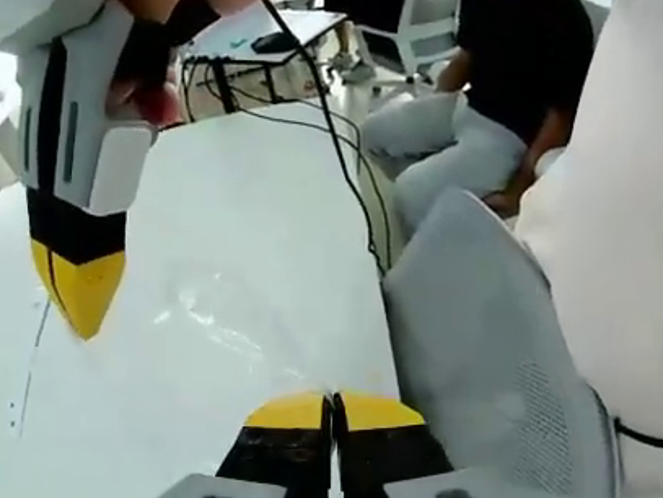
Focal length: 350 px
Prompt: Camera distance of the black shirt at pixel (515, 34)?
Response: 615 mm

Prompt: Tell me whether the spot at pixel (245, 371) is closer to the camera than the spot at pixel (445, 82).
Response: yep

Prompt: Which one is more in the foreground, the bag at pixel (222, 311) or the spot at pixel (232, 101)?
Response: the bag at pixel (222, 311)

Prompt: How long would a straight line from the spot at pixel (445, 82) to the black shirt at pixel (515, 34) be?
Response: 381 mm

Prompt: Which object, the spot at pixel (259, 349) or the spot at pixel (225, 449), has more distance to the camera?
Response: the spot at pixel (259, 349)

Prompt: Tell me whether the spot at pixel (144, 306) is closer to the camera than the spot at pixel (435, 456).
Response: nope

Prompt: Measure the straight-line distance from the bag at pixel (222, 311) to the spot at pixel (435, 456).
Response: 400 mm

